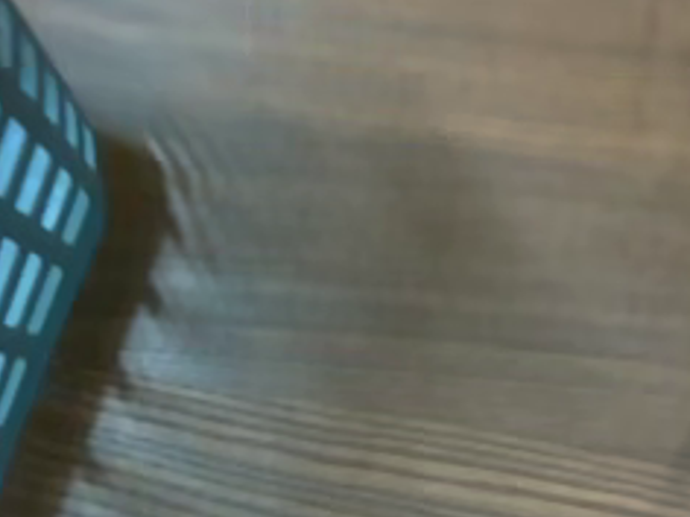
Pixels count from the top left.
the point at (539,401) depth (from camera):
15.0 inches
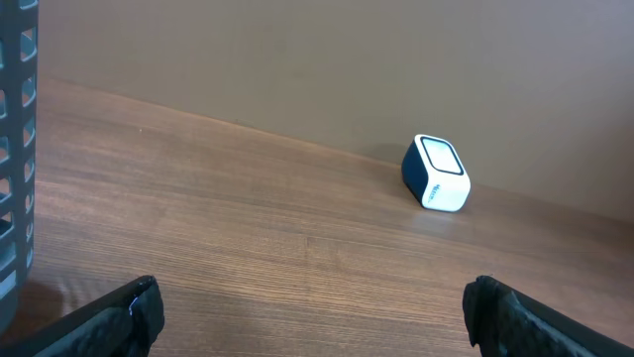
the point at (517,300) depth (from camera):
3.0 inches
